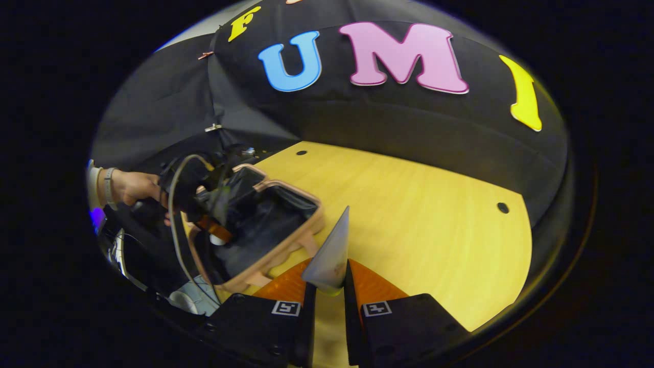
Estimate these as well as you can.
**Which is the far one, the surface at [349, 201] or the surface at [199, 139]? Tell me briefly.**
The surface at [199, 139] is the more distant one.

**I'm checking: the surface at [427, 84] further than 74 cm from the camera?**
no

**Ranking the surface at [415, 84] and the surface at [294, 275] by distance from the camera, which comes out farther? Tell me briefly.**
The surface at [415, 84] is farther.

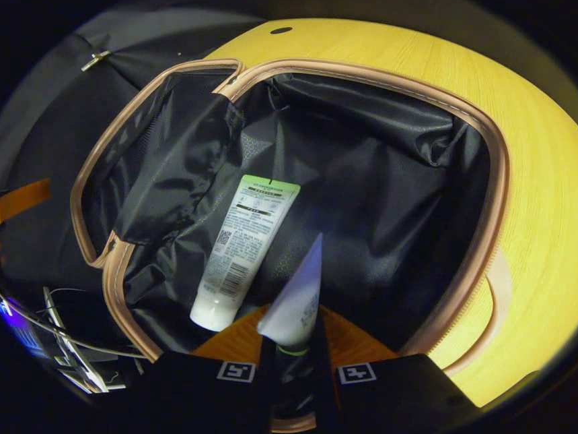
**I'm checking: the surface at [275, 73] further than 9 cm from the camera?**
yes

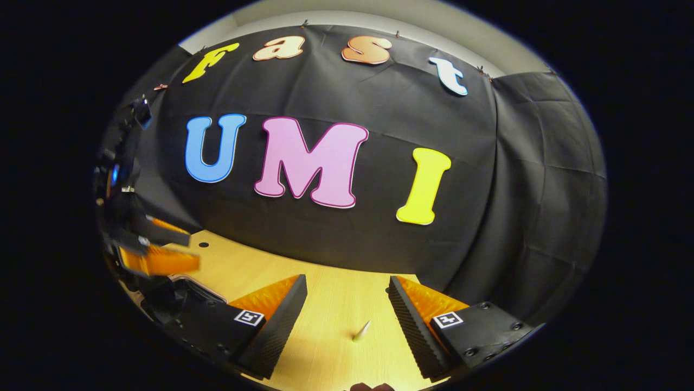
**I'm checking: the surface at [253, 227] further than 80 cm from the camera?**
no

